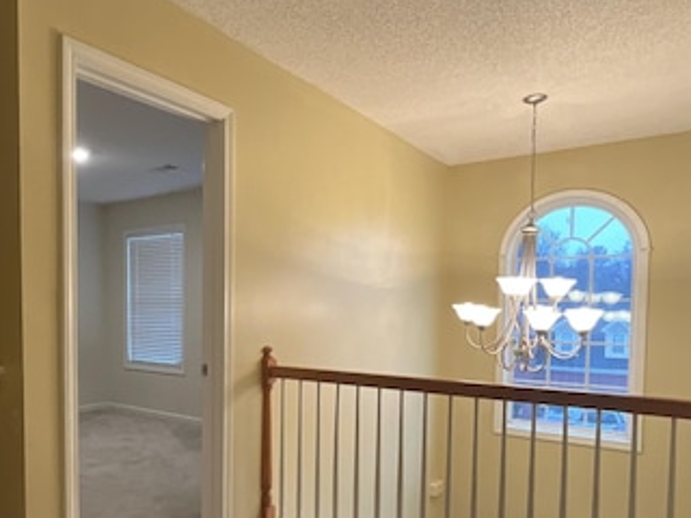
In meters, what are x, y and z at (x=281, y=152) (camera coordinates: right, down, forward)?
(-0.36, -0.52, 2.89)

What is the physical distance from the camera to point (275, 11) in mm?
2429

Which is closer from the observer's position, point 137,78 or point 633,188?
point 137,78

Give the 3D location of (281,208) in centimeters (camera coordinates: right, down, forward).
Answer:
(-35, -24, 286)

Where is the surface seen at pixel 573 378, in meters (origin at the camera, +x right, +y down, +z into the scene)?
(1.78, 1.03, 4.84)

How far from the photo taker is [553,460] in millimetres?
4557

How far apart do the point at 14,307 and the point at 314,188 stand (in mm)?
1833

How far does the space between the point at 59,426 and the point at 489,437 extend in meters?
4.09

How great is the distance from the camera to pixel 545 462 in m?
4.55

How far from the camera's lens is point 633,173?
4.70m

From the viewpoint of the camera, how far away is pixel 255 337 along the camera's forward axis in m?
2.64

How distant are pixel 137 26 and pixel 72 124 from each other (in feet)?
1.75

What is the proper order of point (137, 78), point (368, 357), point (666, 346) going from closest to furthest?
point (137, 78)
point (368, 357)
point (666, 346)

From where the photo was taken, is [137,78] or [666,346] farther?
[666,346]

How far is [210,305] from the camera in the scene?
2.47 metres

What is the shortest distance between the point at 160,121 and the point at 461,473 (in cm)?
384

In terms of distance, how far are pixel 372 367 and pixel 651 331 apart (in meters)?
2.15

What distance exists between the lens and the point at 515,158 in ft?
16.7

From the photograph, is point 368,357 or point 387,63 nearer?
point 387,63

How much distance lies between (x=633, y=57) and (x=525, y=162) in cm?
193

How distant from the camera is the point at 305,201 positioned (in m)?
3.06

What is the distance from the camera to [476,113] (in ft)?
12.6

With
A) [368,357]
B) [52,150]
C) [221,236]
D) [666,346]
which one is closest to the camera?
[52,150]
